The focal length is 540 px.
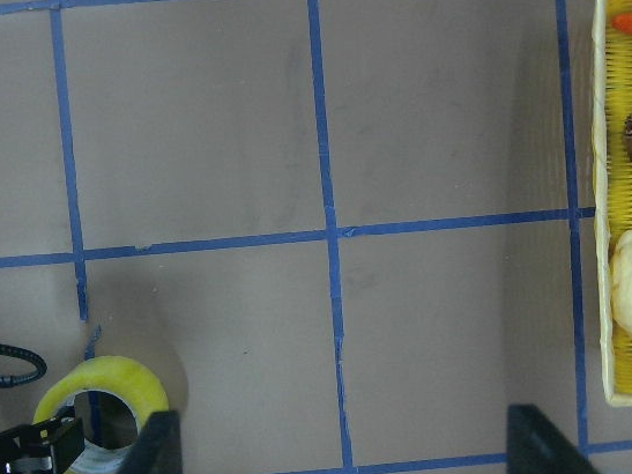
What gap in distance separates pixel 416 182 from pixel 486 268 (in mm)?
110

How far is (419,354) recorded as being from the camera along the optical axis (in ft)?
1.747

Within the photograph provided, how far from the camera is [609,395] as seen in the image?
0.468 m

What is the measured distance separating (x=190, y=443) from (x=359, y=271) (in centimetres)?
23.8

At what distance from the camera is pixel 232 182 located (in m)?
0.513

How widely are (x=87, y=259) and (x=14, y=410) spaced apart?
0.167 metres

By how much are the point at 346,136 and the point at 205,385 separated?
0.278 metres

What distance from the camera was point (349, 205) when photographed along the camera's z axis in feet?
1.704

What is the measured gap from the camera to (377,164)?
518mm

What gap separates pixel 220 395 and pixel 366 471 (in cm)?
16.4

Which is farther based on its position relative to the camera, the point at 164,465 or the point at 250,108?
the point at 250,108

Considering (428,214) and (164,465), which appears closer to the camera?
(164,465)

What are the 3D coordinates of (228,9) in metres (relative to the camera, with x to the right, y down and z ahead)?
(-0.083, -0.215, 0.501)

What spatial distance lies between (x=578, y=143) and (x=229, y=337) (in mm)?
387

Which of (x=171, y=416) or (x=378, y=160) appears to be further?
(x=378, y=160)

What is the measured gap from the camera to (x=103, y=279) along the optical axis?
514 mm

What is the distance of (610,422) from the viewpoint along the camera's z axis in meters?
0.547

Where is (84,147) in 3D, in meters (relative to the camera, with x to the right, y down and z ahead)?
(-0.221, -0.086, 0.504)

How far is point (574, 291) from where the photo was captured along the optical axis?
53.6 cm

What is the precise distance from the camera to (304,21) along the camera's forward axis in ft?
1.657

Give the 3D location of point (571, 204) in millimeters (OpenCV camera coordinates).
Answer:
(249, -32, 530)
